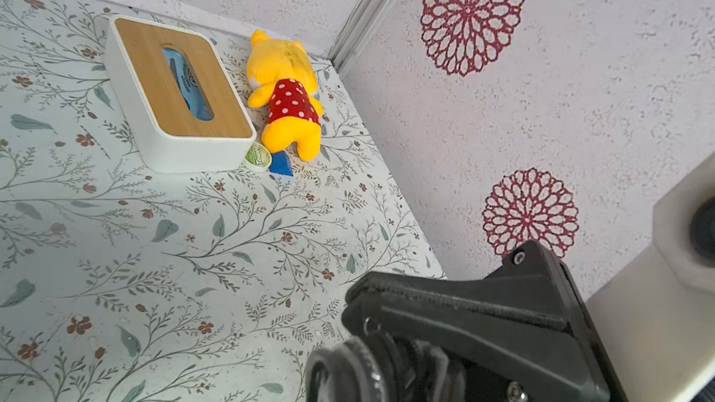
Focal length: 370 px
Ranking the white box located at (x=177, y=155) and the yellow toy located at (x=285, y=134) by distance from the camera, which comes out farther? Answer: Of the white box located at (x=177, y=155) and the yellow toy located at (x=285, y=134), the more distant from the viewpoint is the yellow toy.
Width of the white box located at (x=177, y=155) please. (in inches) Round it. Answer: The span of the white box located at (x=177, y=155) from edge to edge is 5 in.
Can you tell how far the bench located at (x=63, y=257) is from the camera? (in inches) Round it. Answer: Looking through the camera, the bench located at (x=63, y=257) is about 13 in away.
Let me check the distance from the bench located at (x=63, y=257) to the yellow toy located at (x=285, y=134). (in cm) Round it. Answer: Going straight from the bench located at (x=63, y=257) to the yellow toy located at (x=285, y=134) covers 31 cm.
